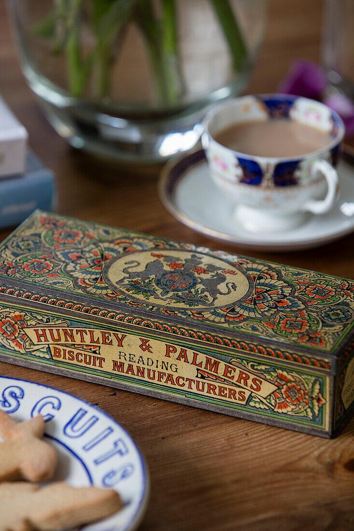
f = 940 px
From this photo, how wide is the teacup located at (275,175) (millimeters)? 86 millimeters.
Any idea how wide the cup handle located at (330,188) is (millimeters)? 20 millimeters.
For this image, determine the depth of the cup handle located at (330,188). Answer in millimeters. 595 millimeters.
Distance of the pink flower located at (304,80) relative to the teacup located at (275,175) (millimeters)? 198 millimeters.
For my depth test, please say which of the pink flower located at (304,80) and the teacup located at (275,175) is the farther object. The pink flower.
